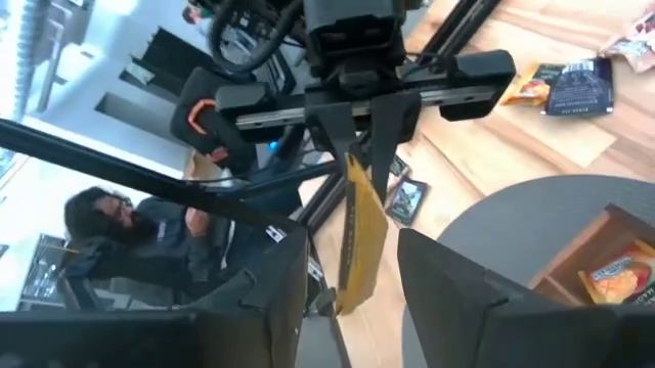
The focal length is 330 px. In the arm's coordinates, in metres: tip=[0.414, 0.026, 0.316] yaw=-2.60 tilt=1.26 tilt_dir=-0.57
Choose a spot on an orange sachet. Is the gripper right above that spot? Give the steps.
Orange sachet: at (619, 271)
Going straight down, the gripper lands: right of the image
Gap right in the image ~ 0.010 m (as if seen from straight overhead; perspective puts the point's pixel left of the landing spot)
Gap up in the image ~ 0.058 m
Image right, in the arm's axes = (cos(yaw), sin(yaw)) = (cos(-2.60), sin(-2.60)) = (-0.857, -0.516)
Image up, in the arm's axes = (-sin(yaw), cos(yaw)) = (0.516, -0.857)
Move = gap right * image right + gap up * image up = 0.010 * (-0.857, -0.516) + 0.058 * (0.516, -0.857) = (0.021, -0.055) m
Goal = tip + move = (0.414, 0.026) + (0.021, -0.055) = (0.435, -0.029) m
Distance to move = sqrt(0.021**2 + (-0.055)**2) = 0.059 m
Lined up (within 0.02 m)? 0.059 >= 0.02, so no
